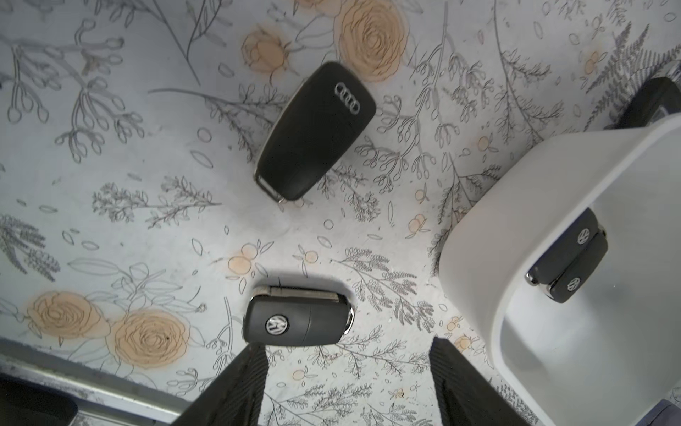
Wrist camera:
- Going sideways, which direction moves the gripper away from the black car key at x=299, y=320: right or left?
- Right.
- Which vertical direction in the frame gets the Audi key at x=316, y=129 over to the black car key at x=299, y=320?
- Down.
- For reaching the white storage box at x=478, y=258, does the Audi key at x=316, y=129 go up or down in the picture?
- Down.
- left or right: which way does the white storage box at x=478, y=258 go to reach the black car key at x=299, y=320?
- Left.
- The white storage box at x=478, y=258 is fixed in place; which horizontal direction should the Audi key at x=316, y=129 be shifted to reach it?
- Right.
